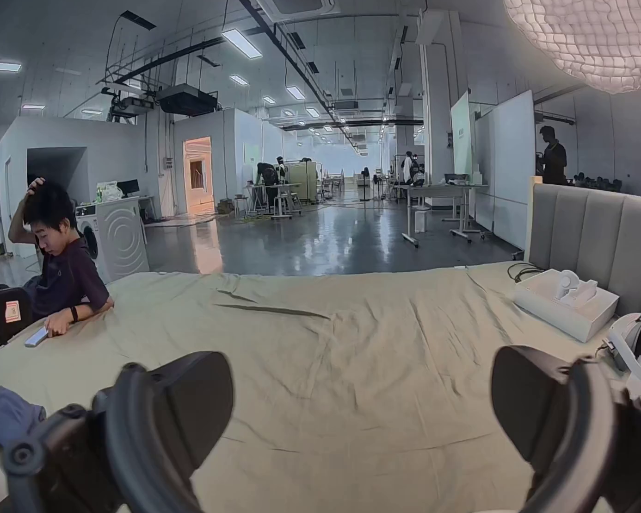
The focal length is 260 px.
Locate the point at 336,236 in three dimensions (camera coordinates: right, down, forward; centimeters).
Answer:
(23.7, -30.0, 393.2)

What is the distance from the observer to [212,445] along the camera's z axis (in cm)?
7.5

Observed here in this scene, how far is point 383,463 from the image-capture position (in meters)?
0.305

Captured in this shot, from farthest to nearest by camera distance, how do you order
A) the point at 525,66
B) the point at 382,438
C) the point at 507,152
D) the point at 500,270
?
the point at 525,66 > the point at 507,152 > the point at 500,270 > the point at 382,438

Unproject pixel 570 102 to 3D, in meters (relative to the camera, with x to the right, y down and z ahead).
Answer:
(6.656, -4.076, 3.965)

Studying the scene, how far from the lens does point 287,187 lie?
20.098 ft

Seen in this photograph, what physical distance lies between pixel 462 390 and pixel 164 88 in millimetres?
8300

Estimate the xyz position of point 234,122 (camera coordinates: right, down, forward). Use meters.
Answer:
(-2.481, -3.575, 6.433)

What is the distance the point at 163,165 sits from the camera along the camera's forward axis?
21.401 ft

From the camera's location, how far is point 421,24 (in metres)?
2.949

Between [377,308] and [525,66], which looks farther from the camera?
[525,66]

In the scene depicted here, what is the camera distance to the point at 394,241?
3.360 metres

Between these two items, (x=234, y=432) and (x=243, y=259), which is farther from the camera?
(x=243, y=259)

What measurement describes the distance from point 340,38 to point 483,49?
12.342 feet

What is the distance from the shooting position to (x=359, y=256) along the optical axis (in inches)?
115.08

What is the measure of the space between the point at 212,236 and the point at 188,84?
4683 mm

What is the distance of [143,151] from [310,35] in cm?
556.1

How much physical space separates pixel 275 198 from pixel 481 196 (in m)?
4.406

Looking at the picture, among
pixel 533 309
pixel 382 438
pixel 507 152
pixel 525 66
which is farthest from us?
pixel 525 66

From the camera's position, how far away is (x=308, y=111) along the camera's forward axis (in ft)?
22.054

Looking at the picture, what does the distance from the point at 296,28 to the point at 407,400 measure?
749.3 centimetres

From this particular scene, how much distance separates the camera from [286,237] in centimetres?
410.8

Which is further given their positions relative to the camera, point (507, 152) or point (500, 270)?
point (507, 152)
